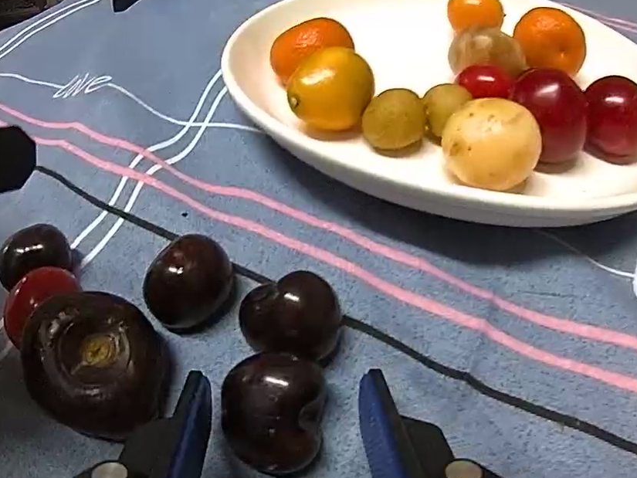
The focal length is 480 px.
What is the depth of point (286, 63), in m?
0.22
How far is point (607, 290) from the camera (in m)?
0.14
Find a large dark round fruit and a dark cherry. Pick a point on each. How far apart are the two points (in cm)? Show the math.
Large dark round fruit: at (95, 364), depth ≈ 12.9 cm
Dark cherry: at (274, 413), depth ≈ 11.3 cm
Offset in the image plane ≈ 5.3 cm
Depth offset = 12.9 − 11.3 = 1.6 cm
Distance = √(offset in the image plane² + depth offset²) = √(5.3² + 1.6²) = 5.5 cm
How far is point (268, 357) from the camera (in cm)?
12.2
